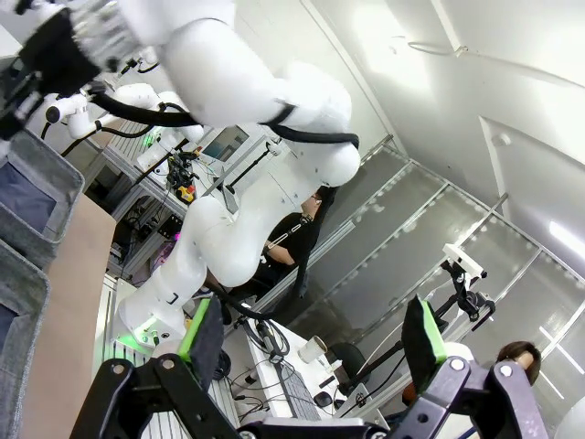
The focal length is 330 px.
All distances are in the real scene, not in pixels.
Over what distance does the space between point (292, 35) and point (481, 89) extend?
6.428ft

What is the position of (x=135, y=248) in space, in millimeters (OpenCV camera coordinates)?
(-1041, 146, 1981)

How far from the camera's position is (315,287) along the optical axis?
334.5 cm

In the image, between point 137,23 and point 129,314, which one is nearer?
point 137,23

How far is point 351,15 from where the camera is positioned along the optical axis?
255.7 cm

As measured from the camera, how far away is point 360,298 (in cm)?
295.7

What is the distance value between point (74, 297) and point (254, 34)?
3076mm

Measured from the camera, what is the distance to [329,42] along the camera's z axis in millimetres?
3097

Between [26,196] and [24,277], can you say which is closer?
[24,277]

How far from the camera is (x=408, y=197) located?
10.863 ft

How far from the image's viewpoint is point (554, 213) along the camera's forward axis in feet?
6.167

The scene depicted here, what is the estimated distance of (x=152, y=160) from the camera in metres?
1.701

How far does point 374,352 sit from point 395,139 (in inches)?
98.72

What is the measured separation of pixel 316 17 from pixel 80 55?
10.912ft

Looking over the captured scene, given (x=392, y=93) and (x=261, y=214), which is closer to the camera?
(x=261, y=214)

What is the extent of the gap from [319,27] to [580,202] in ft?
9.311

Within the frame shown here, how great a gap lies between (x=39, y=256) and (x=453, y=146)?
9.798 feet

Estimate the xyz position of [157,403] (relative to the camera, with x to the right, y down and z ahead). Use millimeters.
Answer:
(-46, 60, 93)

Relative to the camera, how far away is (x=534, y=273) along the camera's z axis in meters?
2.059

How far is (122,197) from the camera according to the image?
1739mm

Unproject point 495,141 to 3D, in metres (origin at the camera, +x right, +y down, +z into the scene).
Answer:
(1.463, -0.619, 2.078)

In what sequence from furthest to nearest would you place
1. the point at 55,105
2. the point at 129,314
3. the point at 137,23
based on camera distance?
the point at 55,105 → the point at 129,314 → the point at 137,23

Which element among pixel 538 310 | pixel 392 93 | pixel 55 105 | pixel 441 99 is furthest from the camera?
pixel 392 93
